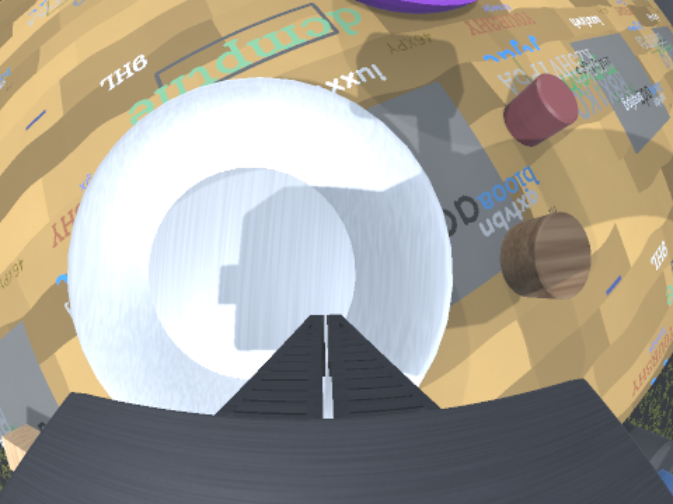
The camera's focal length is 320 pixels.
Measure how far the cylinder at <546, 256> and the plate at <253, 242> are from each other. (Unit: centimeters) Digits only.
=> 11.7
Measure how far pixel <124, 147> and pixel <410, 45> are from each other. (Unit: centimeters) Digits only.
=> 14.7
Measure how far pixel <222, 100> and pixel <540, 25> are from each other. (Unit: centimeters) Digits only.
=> 22.0
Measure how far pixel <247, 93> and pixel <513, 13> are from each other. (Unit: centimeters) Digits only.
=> 19.2
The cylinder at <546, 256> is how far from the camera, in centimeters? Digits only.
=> 10.7
